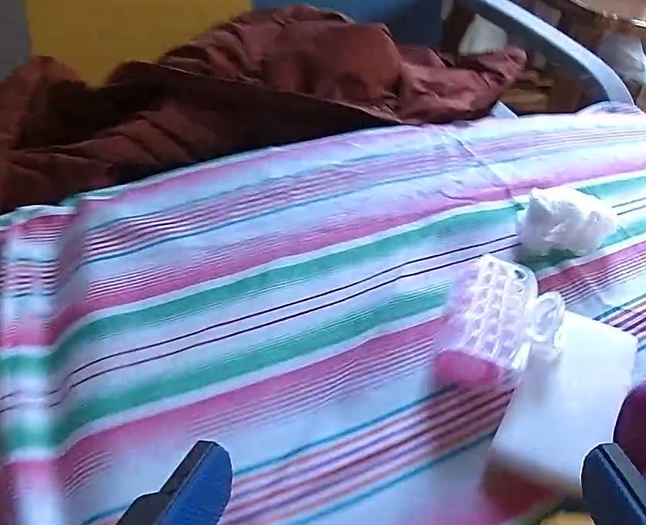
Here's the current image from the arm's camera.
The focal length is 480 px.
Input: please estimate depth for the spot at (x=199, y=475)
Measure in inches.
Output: Close to 4 inches.
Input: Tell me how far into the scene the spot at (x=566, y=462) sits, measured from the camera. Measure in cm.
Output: The camera is 18 centimetres from the spot at (x=566, y=462).
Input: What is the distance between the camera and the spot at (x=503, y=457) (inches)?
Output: The spot at (x=503, y=457) sits about 7 inches away.
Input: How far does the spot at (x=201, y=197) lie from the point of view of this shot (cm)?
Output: That's 31 centimetres.
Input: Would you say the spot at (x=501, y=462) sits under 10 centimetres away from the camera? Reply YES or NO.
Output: NO.
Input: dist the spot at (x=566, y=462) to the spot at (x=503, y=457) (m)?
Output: My estimate is 0.03 metres.
